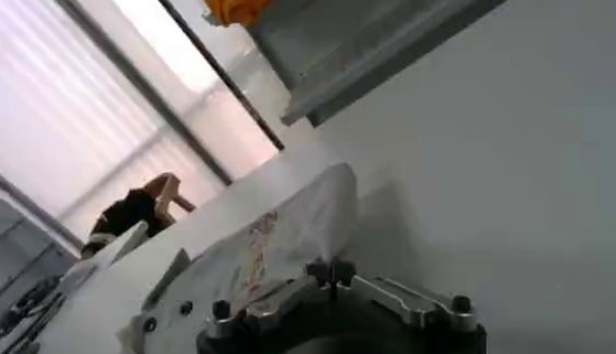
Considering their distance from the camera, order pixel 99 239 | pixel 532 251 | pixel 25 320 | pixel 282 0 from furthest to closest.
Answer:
pixel 99 239
pixel 282 0
pixel 25 320
pixel 532 251

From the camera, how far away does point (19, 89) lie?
1.984 m

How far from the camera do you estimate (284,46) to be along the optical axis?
144.0 centimetres

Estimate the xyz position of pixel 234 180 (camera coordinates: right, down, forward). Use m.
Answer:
(-0.411, 0.020, 2.062)

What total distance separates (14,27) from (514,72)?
88.87 inches

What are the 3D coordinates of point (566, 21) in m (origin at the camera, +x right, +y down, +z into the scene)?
(0.253, -0.151, 0.350)

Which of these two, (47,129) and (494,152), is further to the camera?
(47,129)

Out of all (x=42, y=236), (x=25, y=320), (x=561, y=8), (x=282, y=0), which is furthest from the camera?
(x=42, y=236)

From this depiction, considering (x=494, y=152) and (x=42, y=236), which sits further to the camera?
(x=42, y=236)

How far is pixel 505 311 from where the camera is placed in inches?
6.59

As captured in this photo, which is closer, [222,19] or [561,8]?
[561,8]

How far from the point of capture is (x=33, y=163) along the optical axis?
2.222 meters

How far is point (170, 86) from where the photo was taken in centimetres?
184.1

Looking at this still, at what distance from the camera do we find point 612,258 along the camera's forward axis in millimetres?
155

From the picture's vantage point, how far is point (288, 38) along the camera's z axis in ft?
4.669

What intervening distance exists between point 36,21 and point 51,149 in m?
0.714

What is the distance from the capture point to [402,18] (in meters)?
1.131

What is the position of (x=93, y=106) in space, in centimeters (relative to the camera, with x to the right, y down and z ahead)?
(-113.6, -37.1, 197.5)

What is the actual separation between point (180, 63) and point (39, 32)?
700 millimetres

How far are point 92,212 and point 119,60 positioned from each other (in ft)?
3.529

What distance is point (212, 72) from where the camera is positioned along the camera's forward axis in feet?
5.786

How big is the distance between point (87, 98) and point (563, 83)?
2182 mm

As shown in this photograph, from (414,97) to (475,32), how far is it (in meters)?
0.143
